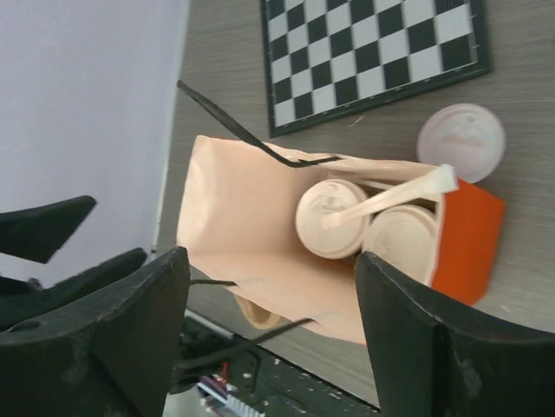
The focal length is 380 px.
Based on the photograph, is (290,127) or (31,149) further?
(31,149)

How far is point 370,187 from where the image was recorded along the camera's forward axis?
423 mm

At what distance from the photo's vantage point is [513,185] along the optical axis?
0.41m

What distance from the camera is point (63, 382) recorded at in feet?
0.21

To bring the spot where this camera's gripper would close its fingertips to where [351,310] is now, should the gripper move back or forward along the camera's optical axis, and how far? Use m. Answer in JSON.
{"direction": "forward", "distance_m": 0.139}

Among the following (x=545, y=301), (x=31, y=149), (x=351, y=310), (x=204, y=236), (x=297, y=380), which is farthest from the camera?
(x=31, y=149)

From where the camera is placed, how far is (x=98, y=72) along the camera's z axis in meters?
0.73

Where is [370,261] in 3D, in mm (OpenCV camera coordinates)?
(33, 19, 132)

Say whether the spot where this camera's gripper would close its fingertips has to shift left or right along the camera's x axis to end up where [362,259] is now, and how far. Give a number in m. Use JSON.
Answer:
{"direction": "right", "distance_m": 0.035}

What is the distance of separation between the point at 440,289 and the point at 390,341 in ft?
0.53

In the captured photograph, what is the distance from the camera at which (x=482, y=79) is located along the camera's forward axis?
0.43 metres

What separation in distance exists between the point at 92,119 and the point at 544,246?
30.10 inches

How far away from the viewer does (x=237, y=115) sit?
0.68 meters

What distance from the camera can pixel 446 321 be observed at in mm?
78

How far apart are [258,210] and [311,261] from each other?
0.09m

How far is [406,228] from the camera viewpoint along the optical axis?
0.36 metres

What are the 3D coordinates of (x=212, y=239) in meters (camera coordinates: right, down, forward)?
(-0.062, 0.030, 0.361)

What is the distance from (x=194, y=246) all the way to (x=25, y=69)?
1.748ft

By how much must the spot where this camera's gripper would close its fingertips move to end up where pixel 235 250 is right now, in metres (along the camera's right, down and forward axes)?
(-0.041, 0.024, 0.238)

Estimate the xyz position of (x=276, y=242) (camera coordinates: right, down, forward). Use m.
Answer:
(-0.001, 0.039, 0.431)

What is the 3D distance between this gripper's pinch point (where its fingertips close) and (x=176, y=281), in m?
0.04

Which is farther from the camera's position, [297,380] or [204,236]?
[297,380]

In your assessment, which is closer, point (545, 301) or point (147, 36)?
point (545, 301)

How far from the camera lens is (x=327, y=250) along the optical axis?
0.41m

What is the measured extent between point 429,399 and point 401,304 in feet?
0.08

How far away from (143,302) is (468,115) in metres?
0.44

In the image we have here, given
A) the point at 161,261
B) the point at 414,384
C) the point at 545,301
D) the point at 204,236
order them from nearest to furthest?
the point at 414,384, the point at 161,261, the point at 204,236, the point at 545,301
